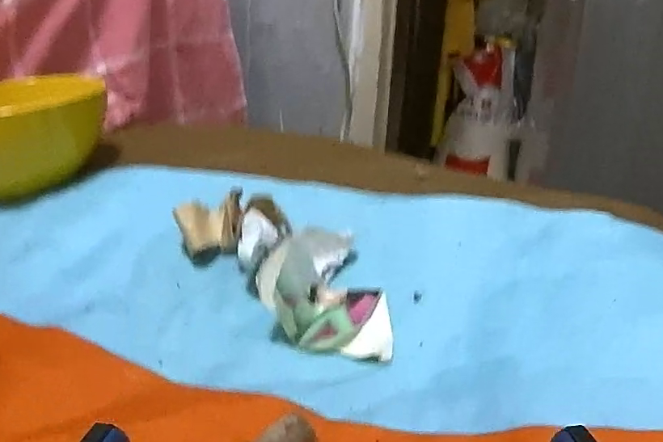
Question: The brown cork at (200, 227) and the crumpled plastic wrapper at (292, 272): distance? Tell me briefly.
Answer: ~0.069 m

